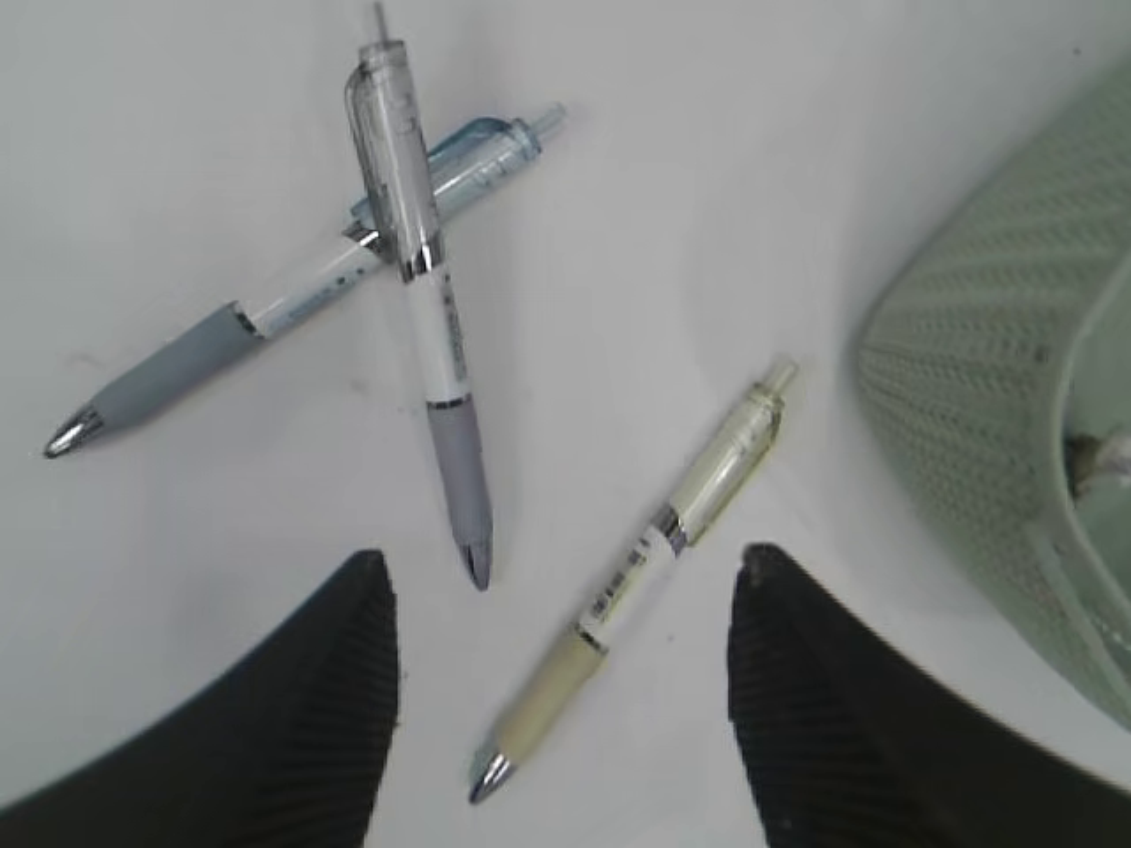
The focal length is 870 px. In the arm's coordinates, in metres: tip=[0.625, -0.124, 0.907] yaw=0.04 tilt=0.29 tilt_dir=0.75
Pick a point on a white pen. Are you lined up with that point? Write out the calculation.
White pen: at (421, 301)
Where the gripper would land: (463, 395)
Error right in the image ≈ -0.010 m
Error up in the image ≈ 0.024 m
Image right, in the arm's axes = (cos(yaw), sin(yaw)) = (cos(0.04), sin(0.04)) = (0.999, 0.040)
Image up, in the arm's axes = (-sin(yaw), cos(yaw)) = (-0.040, 0.999)
Move = error right × image right + error up × image up = -0.010 × (0.999, 0.040) + 0.024 × (-0.040, 0.999) = (-0.011, 0.024) m
Goal = tip + move = (0.625, -0.124) + (-0.011, 0.024) = (0.614, -0.100) m
Length of the move = √((-0.011)² + 0.024²) = 0.026 m
Lined up (within 0.02 m)? 0.026 ≥ 0.02, so no
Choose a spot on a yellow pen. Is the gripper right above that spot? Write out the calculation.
Yellow pen: at (645, 566)
Where the gripper would land: (463, 395)
Error right in the image ≈ 0.049 m
Error up in the image ≈ -0.052 m
Image right, in the arm's axes = (cos(yaw), sin(yaw)) = (cos(0.04), sin(0.04)) = (0.999, 0.040)
Image up, in the arm's axes = (-sin(yaw), cos(yaw)) = (-0.040, 0.999)
Move = error right × image right + error up × image up = 0.049 × (0.999, 0.040) + (-0.052) × (-0.040, 0.999) = (0.051, -0.050) m
Goal = tip + move = (0.625, -0.124) + (0.051, -0.050) = (0.676, -0.174) m
Length of the move = √(0.051² + (-0.050)²) = 0.071 m
Lined up (within 0.02 m)? 0.071 ≥ 0.02, so no
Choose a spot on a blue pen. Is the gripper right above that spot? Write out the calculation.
Blue pen: at (292, 292)
Where the gripper would land: (463, 395)
Error right in the image ≈ -0.040 m
Error up in the image ≈ 0.027 m
Image right, in the arm's axes = (cos(yaw), sin(yaw)) = (cos(0.04), sin(0.04)) = (0.999, 0.040)
Image up, in the arm's axes = (-sin(yaw), cos(yaw)) = (-0.040, 0.999)
Move = error right × image right + error up × image up = -0.040 × (0.999, 0.040) + 0.027 × (-0.040, 0.999) = (-0.041, 0.025) m
Goal = tip + move = (0.625, -0.124) + (-0.041, 0.025) = (0.584, -0.099) m
Length of the move = √((-0.041)² + 0.025²) = 0.048 m
Lined up (within 0.02 m)? 0.048 ≥ 0.02, so no
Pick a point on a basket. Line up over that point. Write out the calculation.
Basket: at (1008, 426)
Where the gripper would land: (463, 395)
Error right in the image ≈ 0.101 m
Error up in the image ≈ 0.004 m
Image right, in the arm's axes = (cos(yaw), sin(yaw)) = (cos(0.04), sin(0.04)) = (0.999, 0.040)
Image up, in the arm's axes = (-sin(yaw), cos(yaw)) = (-0.040, 0.999)
Move = error right × image right + error up × image up = 0.101 × (0.999, 0.040) + 0.004 × (-0.040, 0.999) = (0.101, 0.008) m
Goal = tip + move = (0.625, -0.124) + (0.101, 0.008) = (0.726, -0.116) m
Length of the move = √(0.101² + 0.008²) = 0.101 m
Already lined up (within 0.02 m)? 0.101 ≥ 0.02, so no
